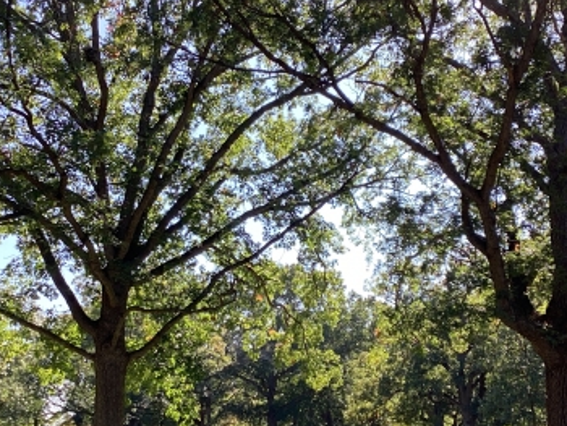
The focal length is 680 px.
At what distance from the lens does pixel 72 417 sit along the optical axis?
63.7 metres

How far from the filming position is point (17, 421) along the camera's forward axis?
49298 mm

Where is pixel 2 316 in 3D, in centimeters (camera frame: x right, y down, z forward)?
(-674, 249, 1621)

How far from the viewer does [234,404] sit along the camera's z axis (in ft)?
191

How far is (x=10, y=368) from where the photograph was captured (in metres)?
42.4

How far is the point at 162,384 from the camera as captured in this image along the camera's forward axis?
1731cm

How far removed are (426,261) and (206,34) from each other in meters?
7.54

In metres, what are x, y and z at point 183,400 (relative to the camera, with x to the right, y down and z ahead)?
(-2.68, 5.07, 18.10)

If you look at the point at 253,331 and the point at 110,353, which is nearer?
the point at 110,353

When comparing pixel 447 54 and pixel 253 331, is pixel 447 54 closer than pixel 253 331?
Yes

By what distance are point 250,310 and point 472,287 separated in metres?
5.73

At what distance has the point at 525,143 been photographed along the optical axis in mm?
14029

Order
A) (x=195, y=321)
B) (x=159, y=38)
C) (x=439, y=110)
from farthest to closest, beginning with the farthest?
(x=195, y=321) → (x=439, y=110) → (x=159, y=38)

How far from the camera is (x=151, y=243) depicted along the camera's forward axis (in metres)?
14.5

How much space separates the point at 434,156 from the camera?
12065 mm

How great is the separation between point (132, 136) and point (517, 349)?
92.3 ft

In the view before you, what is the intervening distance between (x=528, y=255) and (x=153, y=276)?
310 inches

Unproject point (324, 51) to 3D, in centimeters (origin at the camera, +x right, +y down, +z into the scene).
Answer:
(68, -264, 1111)

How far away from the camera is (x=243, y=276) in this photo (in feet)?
55.4

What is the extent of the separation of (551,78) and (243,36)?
5.42 meters

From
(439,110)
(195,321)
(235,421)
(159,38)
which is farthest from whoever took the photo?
(235,421)

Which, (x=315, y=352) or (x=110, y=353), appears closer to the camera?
(x=110, y=353)

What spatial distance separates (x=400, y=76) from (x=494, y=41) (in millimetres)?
1663
